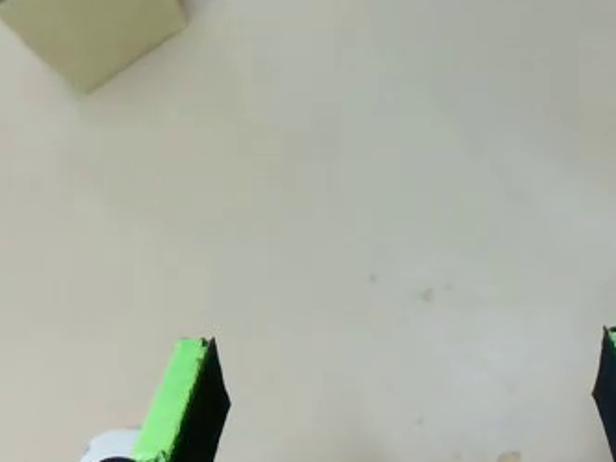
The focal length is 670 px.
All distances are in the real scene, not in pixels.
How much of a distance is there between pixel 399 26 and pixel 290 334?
170 mm

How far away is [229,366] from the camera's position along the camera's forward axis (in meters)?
0.309

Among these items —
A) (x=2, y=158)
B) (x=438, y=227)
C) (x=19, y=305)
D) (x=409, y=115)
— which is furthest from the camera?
(x=2, y=158)

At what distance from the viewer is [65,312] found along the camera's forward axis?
1.157ft

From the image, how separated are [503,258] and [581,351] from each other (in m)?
0.053

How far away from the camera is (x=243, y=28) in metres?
0.382

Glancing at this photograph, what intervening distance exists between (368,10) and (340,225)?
0.414ft

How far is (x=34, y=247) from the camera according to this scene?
377 millimetres

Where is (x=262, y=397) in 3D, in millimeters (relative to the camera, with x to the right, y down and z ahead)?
(-21, 75, 298)

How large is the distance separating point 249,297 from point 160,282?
52 mm

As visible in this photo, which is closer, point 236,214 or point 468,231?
point 468,231

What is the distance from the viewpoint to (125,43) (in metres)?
0.389

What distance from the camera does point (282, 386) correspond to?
0.297 meters

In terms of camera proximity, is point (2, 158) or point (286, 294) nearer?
point (286, 294)

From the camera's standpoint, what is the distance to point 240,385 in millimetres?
304

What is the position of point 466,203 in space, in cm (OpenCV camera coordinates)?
(7.1, -1.2, 29.8)

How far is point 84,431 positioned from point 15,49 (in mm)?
286

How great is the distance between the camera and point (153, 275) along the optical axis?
34.1 cm

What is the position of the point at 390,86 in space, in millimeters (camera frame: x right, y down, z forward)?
(41, -73, 334)

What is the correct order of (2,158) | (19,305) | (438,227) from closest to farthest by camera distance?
(438,227) < (19,305) < (2,158)

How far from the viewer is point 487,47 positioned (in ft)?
1.060

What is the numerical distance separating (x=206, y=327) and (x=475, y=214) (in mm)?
136
